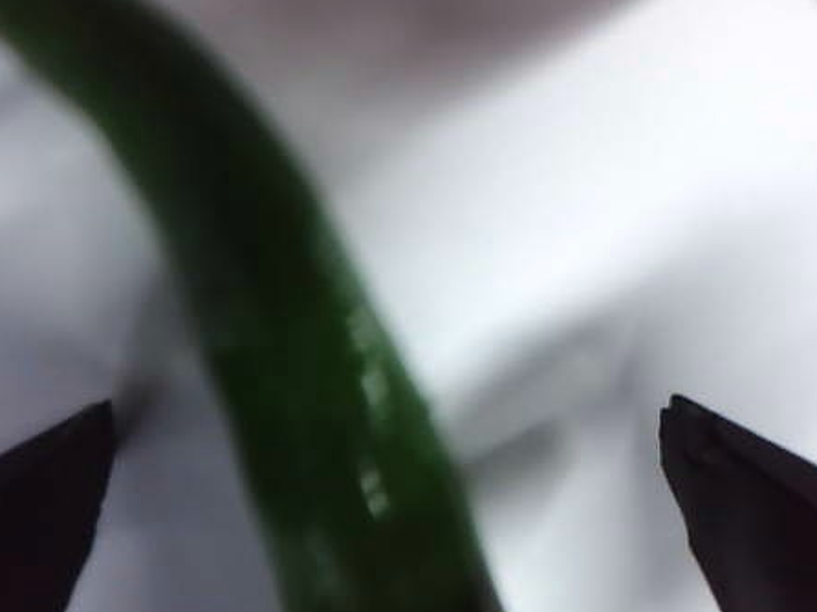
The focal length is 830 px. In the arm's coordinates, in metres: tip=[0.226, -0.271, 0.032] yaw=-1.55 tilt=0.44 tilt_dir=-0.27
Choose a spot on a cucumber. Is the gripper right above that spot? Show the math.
Cucumber: at (286, 350)
Where the gripper would land: (389, 427)
Gap right in the picture ≈ -0.017 m
Gap up in the picture ≈ 0.013 m
Picture right, in the arm's axes = (cos(yaw), sin(yaw)) = (cos(-1.55), sin(-1.55)) = (0.021, -1.000)
Picture up, in the arm's axes = (-sin(yaw), cos(yaw)) = (1.000, 0.021)
Move = gap right × picture right + gap up × picture up = -0.017 × (0.021, -1.000) + 0.013 × (1.000, 0.021) = (0.013, 0.017) m
New position = tip + move = (0.226, -0.271) + (0.013, 0.017) = (0.239, -0.254) m
Length of the move = √(0.013² + 0.017²) = 0.021 m
Lined up (within 0.02 m)? 0.021 ≥ 0.02, so no
